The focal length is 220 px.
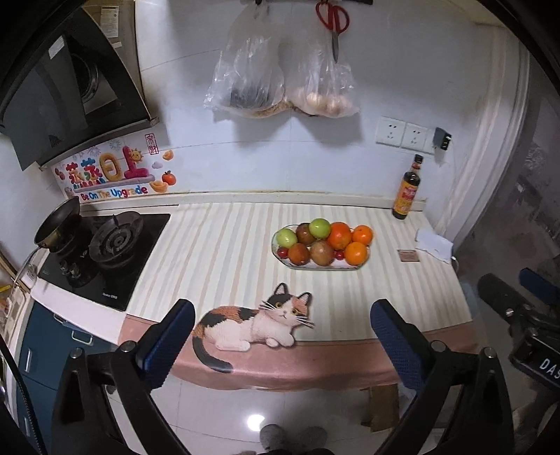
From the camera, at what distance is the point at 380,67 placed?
15.50 inches

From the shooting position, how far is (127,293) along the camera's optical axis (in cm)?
48.6

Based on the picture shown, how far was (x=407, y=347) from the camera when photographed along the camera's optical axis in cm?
6.9

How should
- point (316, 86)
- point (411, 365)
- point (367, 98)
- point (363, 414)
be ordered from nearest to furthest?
point (411, 365)
point (316, 86)
point (367, 98)
point (363, 414)

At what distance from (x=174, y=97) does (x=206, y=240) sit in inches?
18.02

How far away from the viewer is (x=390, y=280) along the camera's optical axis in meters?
0.527

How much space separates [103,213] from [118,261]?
0.417 metres

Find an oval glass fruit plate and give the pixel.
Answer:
(345, 266)

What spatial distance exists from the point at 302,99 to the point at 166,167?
520 millimetres

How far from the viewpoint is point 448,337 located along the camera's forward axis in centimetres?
39.0

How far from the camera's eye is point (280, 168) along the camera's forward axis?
0.667 metres

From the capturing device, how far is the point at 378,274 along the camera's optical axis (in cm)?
54.0

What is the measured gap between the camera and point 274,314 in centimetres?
47.2

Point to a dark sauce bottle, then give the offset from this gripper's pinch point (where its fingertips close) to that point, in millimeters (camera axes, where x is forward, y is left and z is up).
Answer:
[406,196], offset (497, -423, 174)

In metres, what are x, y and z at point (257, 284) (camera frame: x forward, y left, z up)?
(0.529, 0.059, -0.116)

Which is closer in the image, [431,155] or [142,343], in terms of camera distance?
[142,343]

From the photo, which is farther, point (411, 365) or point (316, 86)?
point (316, 86)

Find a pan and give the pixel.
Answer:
[58, 224]

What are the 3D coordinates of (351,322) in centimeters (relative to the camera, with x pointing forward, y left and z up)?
(45.1, -16.3, -19.7)

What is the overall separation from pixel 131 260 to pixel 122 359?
26.11 inches
